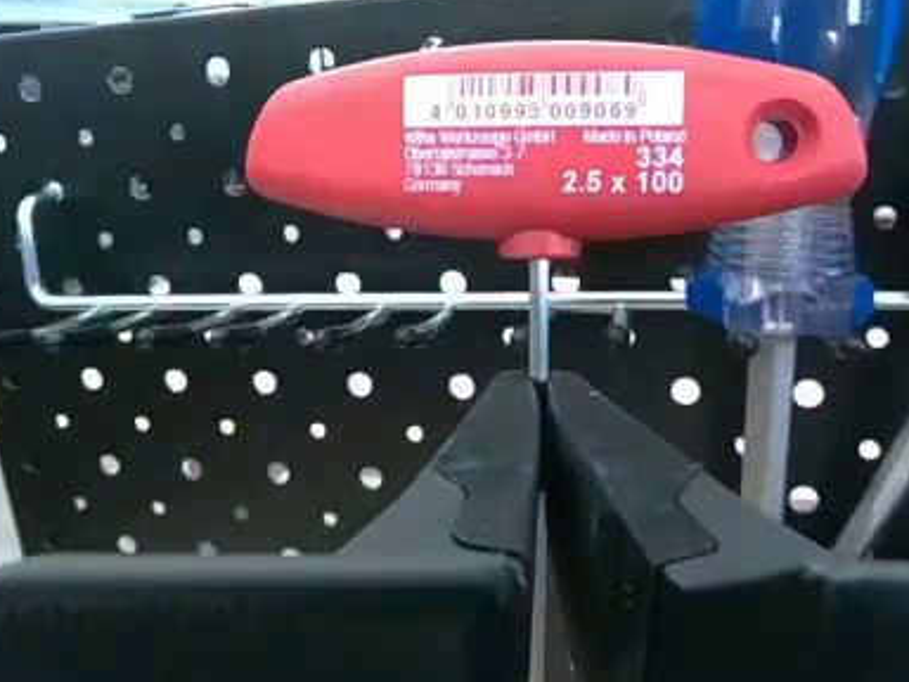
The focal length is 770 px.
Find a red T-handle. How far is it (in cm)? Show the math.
Pixel: (552, 131)
Endpoints: (247, 150), (865, 150)
Apparent span = 865 - 247 = 618 px
Real span ≈ 7.6 cm
Distance = focal length × real span / apparent span = 770 × 7.6 / 618 = 9.5 cm
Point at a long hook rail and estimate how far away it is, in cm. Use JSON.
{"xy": [247, 299], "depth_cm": 18.2}
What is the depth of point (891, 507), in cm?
15.6
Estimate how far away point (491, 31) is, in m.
0.16
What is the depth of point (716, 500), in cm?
6.7
